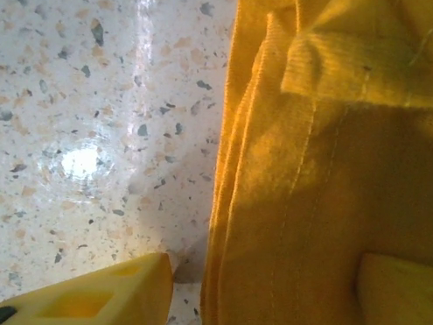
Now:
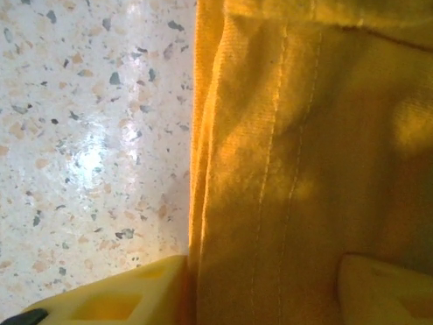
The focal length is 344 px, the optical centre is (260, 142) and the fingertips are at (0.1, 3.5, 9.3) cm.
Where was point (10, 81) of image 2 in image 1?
[42, 128]
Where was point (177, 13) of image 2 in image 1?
[205, 73]
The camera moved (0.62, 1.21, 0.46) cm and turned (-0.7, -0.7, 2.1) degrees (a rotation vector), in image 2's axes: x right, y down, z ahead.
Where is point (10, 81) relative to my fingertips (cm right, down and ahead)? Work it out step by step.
In image 1: (42, 128)
Lens distortion: small
Without the rotation = (42, 128) rotated by (0.7, 0.7, -2.1) degrees = (47, 132)
Disparity in y = 132 − 81 = 51 px
Pixels from centre = 132 − 142 = -10 px
Depth = (focal length × move down − pixels from centre × move ahead) ÷ disparity = (344 × 1.21 − (-10) × 0.46) ÷ 51 = (416.24 − (-4.6)) ÷ 51 = 420.84 ÷ 51 = 8.3 cm
Right of the camera = (x − centre x) × depth ÷ focal length = (10 − 260) × 8.3 ÷ 344 = -6.0 cm
Down from the camera = (y − centre y) × depth ÷ focal length = (81 − 142) × 8.3 ÷ 344 = -1.5 cm
From the fingertips = (right, down, depth) − fingertips = (-6.0, -1.5, 8.3) − (0.1, 3.5, 9.3) = (-6.1, -5.0, -1.0) cm
Would the fingertips close on that exact spot? no
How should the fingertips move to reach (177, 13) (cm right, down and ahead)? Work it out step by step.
In image 1: (205, 73)
Lens distortion: small
Without the rotation = (205, 73) rotated by (0.7, 0.7, -2.1) degrees = (207, 71)
Disparity in y = 71 − 13 = 58 px
Pixels from centre = 71 − 142 = -71 px
Depth = (focal length × move down − pixels from centre × move ahead) ÷ disparity = (344 × 1.21 − (-71) × 0.46) ÷ 58 = (416.24 − (-32.66)) ÷ 58 = 448.9 ÷ 58 = 7.7 cm
Right of the camera = (x − centre x) × depth ÷ focal length = (177 − 260) × 7.7 ÷ 344 = -1.9 cm
Down from the camera = (y − centre y) × depth ÷ focal length = (13 − 142) × 7.7 ÷ 344 = -2.9 cm
From the fingertips = (right, down, depth) − fingertips = (-1.9, -2.9, 7.7) − (0.1, 3.5, 9.3) = (-2.0, -6.4, -1.6) cm
Would the fingertips close on that exact spot? no
